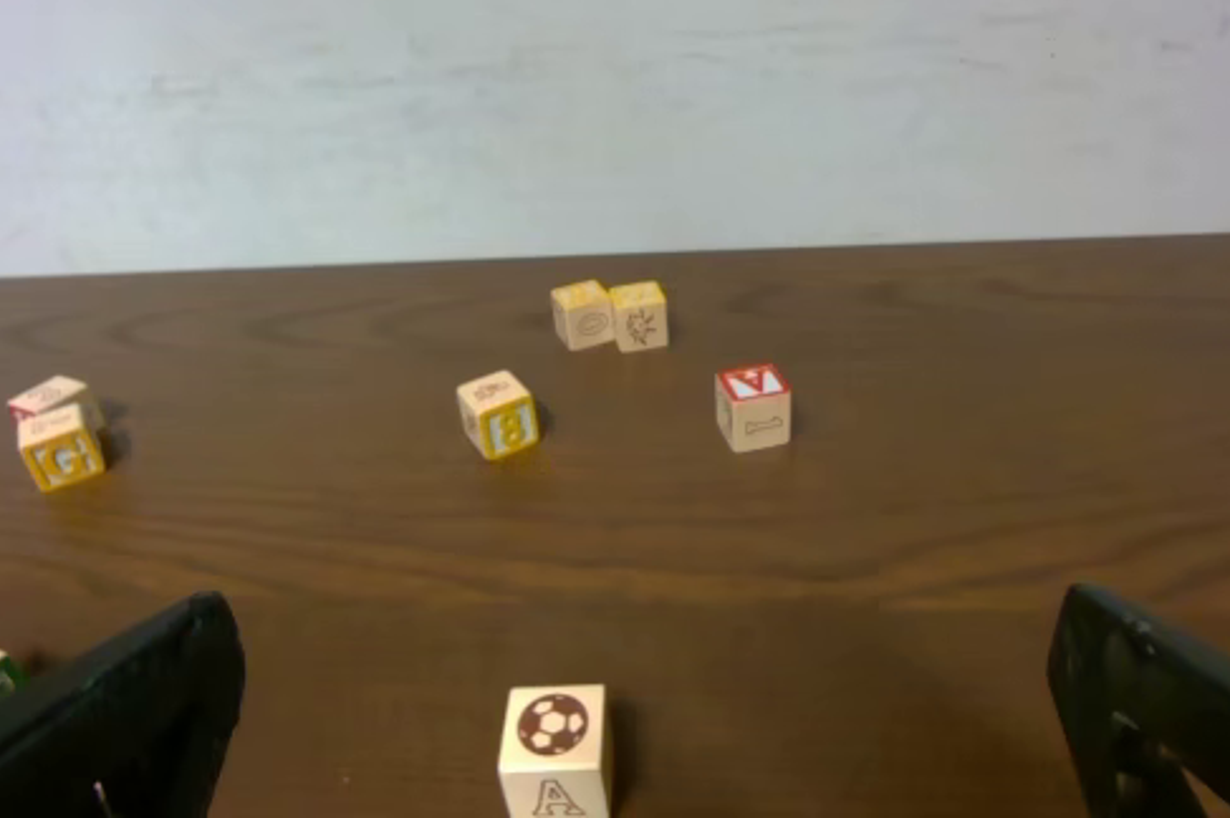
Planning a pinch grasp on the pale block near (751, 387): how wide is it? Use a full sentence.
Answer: The real width of the pale block near (751, 387) is roughly 3.3 cm.
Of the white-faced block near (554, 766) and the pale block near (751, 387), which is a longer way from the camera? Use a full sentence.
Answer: Ranking the white-faced block near (554, 766) and the pale block near (751, 387) by depth, the farther comes out as the pale block.
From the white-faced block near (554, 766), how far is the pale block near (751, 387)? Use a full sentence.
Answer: The 3D distance between the white-faced block near (554, 766) and the pale block near (751, 387) comes to 20.1 cm.
